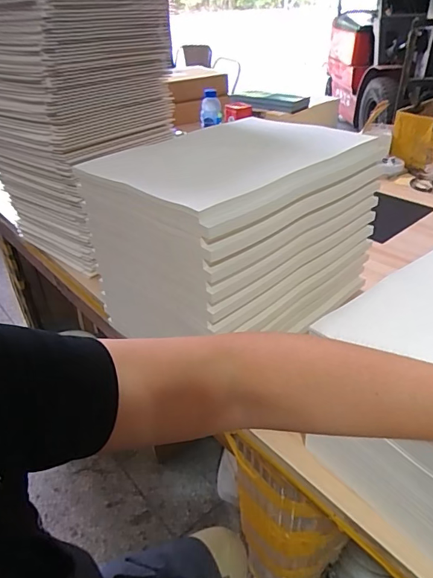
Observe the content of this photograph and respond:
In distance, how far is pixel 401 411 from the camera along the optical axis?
0.973ft

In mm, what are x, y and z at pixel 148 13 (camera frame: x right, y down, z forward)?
(-119, -487, 777)

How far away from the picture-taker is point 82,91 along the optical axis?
2.355ft

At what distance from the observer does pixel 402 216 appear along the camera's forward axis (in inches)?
44.37

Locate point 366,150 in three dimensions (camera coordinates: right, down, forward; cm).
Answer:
(21.9, -20.1, 62.7)

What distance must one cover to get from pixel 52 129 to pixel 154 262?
0.346 m

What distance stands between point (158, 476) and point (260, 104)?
1289 mm

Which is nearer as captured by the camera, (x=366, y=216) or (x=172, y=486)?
(x=366, y=216)

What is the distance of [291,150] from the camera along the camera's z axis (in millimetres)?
627

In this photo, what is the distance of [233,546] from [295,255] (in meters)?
0.530

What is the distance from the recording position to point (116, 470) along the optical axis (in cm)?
141.8

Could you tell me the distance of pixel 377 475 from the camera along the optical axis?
0.431 m

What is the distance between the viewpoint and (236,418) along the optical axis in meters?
0.348

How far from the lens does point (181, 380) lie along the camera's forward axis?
1.061 feet

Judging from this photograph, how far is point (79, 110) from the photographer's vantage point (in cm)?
73.4

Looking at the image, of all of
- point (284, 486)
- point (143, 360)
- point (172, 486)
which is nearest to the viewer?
point (143, 360)

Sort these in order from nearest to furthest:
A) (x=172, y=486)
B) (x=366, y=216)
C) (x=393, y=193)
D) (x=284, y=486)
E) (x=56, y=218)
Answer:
(x=284, y=486)
(x=366, y=216)
(x=56, y=218)
(x=393, y=193)
(x=172, y=486)

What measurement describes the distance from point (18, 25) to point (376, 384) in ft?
2.527

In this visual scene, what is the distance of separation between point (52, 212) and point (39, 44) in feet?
0.994

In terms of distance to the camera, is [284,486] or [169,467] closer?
[284,486]

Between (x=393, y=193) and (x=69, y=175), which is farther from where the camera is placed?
(x=393, y=193)

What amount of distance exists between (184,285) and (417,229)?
69.2 centimetres

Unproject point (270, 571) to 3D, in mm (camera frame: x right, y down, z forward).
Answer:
(98, 509, 782)
